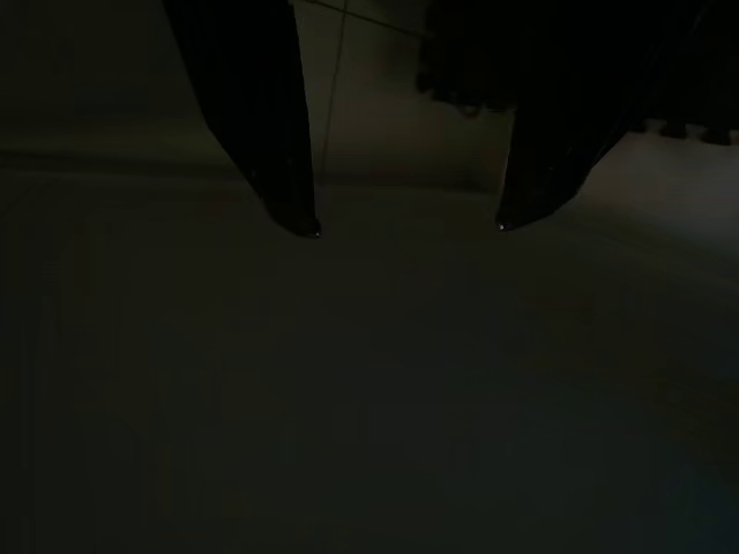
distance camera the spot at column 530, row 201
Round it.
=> Close to 4 inches.
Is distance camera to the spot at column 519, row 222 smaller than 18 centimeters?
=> yes
